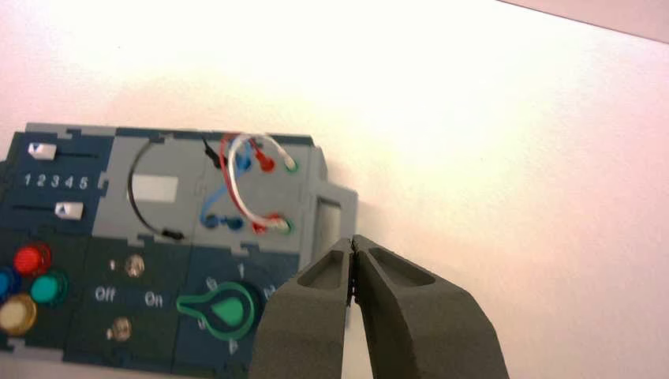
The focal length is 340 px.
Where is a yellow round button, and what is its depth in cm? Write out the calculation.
Location: (20, 308)
Opposite edges: (18, 294), (18, 335)
Apparent span = 335 - 294 = 41 px
True span ≈ 3.5 cm
Depth = focal length * true span / apparent span = 340 * 3.5 / 41 = 29.0 cm
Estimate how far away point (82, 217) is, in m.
0.31
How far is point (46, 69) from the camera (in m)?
0.46
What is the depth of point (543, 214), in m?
0.36
